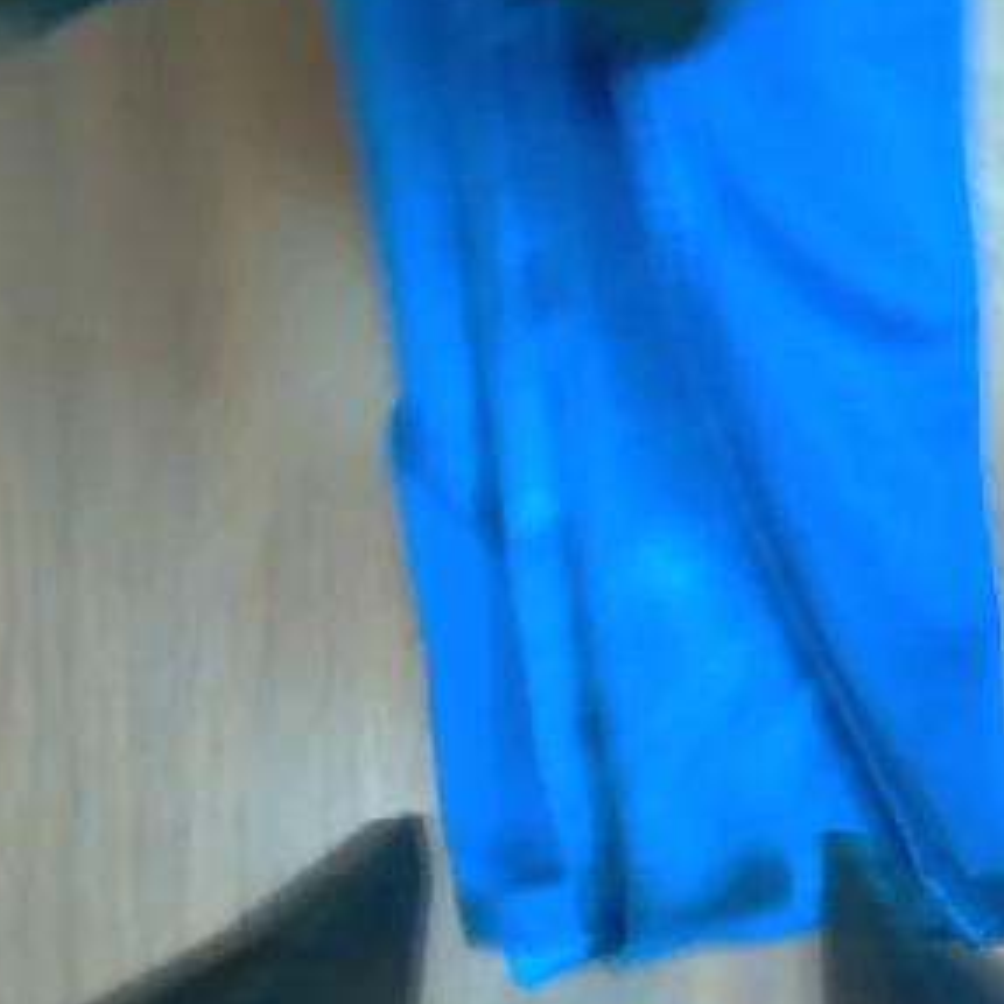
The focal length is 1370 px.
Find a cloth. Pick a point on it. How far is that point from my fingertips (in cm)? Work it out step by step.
Where the fingertips would meet: at (618, 859), depth ≈ 14.8 cm
Cloth: at (683, 274), depth ≈ 19.7 cm
Ahead = object depth - fingertip depth = 19.7 - 14.8 = 4.9 cm
Right of the fingertips ≈ 0.7 cm
Down from the fingertips ≈ -7.6 cm
Total distance = √(ahead² + right² + down²) = √(4.9² + 0.7² + (-7.6)²) = 9.1 cm
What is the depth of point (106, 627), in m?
0.21
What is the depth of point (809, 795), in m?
0.22
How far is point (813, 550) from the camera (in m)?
0.21
